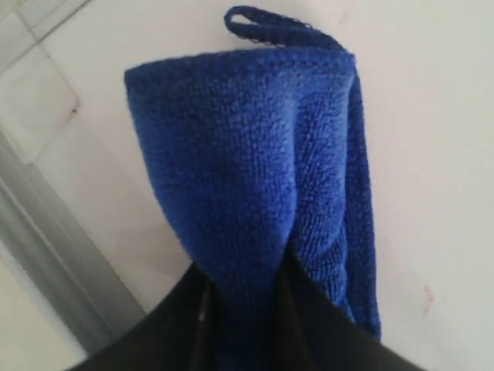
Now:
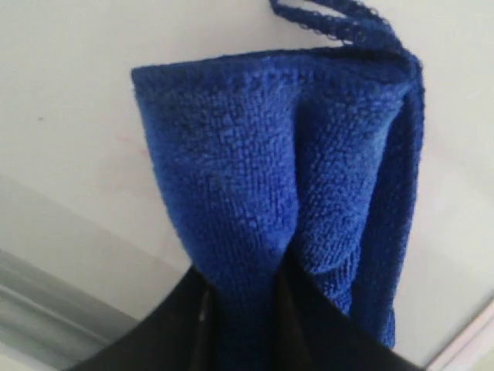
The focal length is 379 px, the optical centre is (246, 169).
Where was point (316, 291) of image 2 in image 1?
on the gripper
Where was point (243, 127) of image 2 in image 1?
moved
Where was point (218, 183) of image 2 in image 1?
moved
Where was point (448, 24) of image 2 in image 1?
out of view
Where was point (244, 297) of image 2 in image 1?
moved
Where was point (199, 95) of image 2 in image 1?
moved
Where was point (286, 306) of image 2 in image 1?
on the gripper
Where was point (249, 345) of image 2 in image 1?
moved
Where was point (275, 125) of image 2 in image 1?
moved
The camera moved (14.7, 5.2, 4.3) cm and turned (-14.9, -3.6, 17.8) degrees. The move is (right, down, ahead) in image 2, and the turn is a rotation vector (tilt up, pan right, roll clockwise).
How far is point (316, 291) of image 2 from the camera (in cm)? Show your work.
Match in image 1: it moves with the camera, so can't triangulate
Estimated depth ≈ 8.8 cm
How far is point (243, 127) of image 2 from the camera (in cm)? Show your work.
Match in image 1: it moved, so can't triangulate
Estimated depth ≈ 8.6 cm
